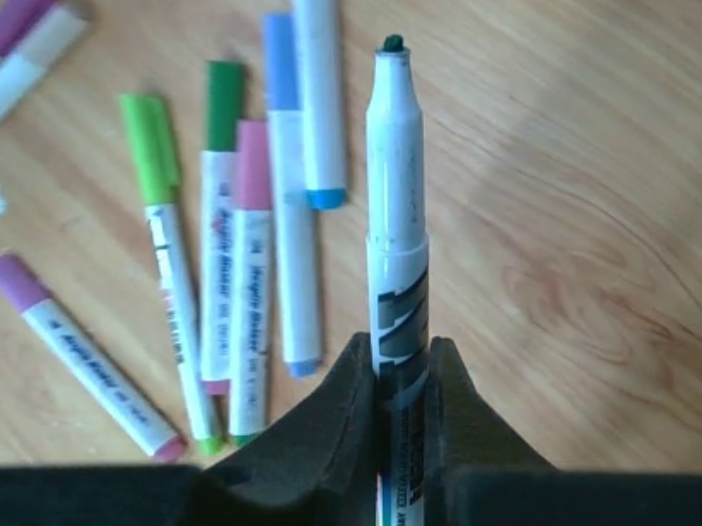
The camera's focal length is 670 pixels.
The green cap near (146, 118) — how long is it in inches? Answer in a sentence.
The span of the green cap near (146, 118) along its longest direction is 1.5 inches.
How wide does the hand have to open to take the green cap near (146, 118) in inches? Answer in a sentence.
Width-wise, the green cap near (146, 118) comes in at 0.6 inches.
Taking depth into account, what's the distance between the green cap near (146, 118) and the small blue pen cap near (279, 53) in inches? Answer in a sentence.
Measured in 3D, the distance from the green cap near (146, 118) to the small blue pen cap near (279, 53) is 2.5 inches.
